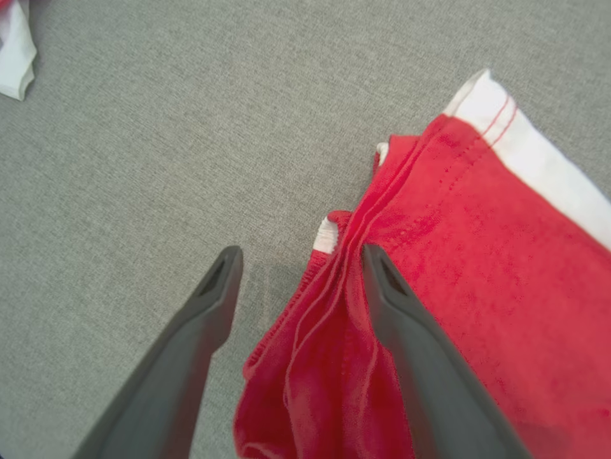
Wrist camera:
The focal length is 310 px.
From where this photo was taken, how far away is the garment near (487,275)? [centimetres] 15.5 centimetres.
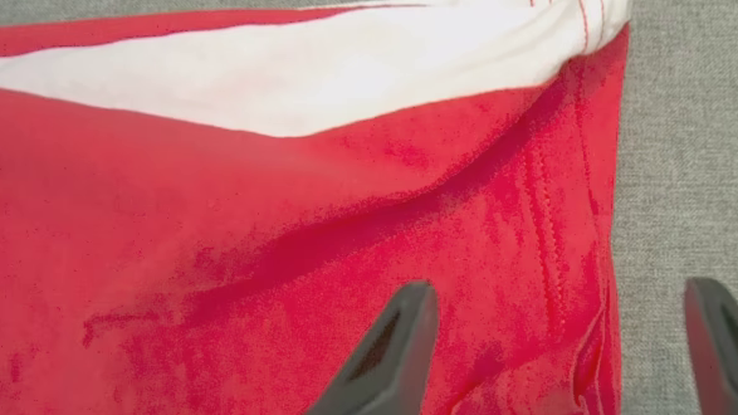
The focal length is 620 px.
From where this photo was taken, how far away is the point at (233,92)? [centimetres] 19.9 centimetres.
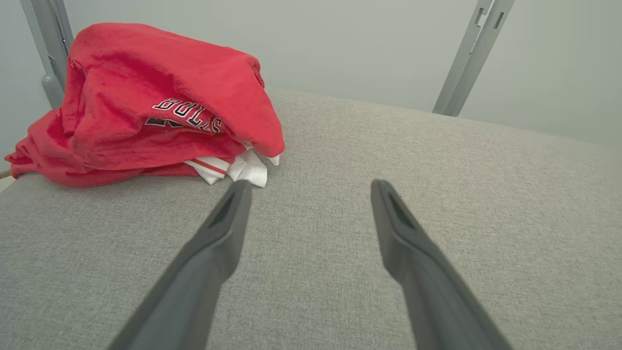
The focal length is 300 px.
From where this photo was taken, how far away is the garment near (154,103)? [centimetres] 23.4 centimetres.
